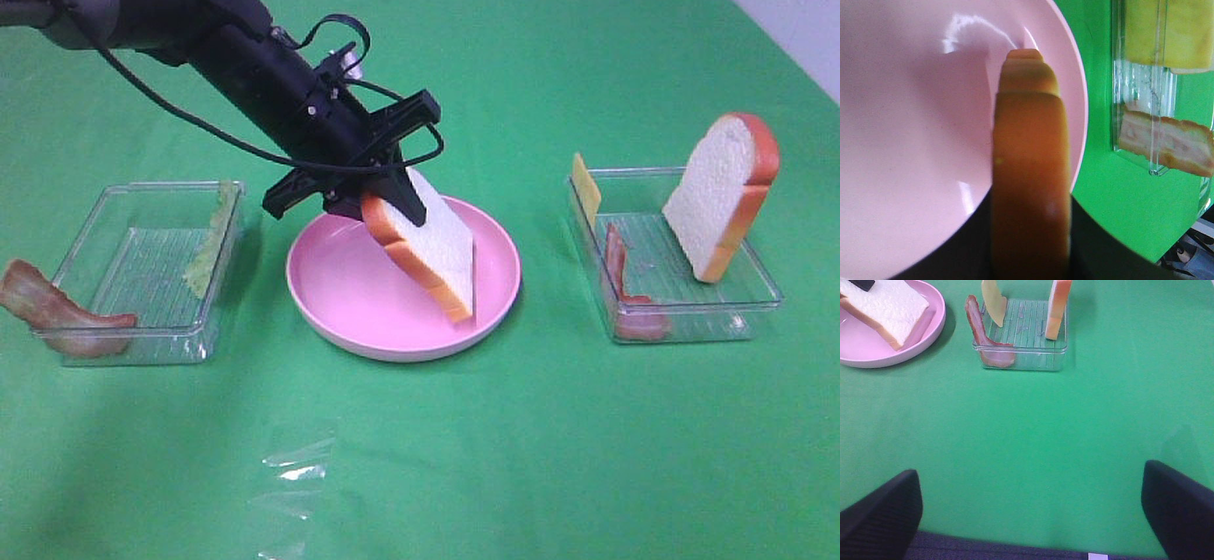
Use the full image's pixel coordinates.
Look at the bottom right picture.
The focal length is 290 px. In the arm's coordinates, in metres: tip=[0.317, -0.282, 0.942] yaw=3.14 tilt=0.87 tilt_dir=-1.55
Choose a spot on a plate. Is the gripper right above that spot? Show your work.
Plate: at (928, 329)
Spot straight below the gripper: (1028, 537)
Offset right in the image ≈ -0.163 m
Offset up in the image ≈ 0.323 m
Image right, in the arm's axes = (cos(yaw), sin(yaw)) = (cos(3.14), sin(3.14)) = (-1.000, 0.002)
Image up, in the arm's axes = (-sin(yaw), cos(yaw)) = (-0.002, -1.000)
Move = offset right * image right + offset up * image up = -0.163 * (-1.000, 0.002) + 0.323 * (-0.002, -1.000) = (0.162, -0.323) m
New position = tip + move = (0.317, -0.282) + (0.162, -0.323) = (0.479, -0.605) m
Distance to move = sqrt(0.162^2 + (-0.323)^2) = 0.361 m
Lined up (within 0.02 m)? 0.361 >= 0.02, so no
